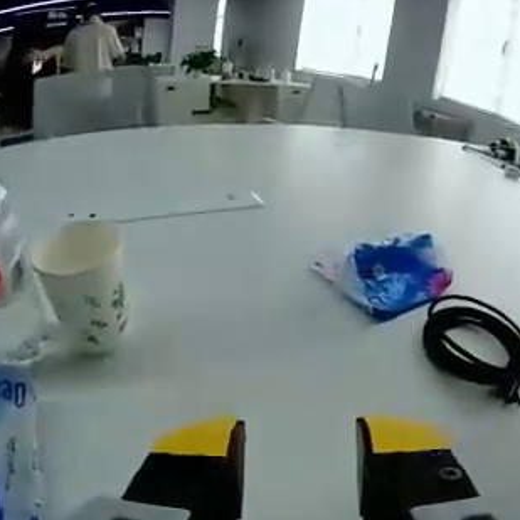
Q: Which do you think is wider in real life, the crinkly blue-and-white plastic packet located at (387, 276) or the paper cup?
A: The crinkly blue-and-white plastic packet
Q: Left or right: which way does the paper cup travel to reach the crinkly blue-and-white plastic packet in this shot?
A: Right
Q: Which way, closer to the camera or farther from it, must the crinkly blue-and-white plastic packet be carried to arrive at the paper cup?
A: Closer
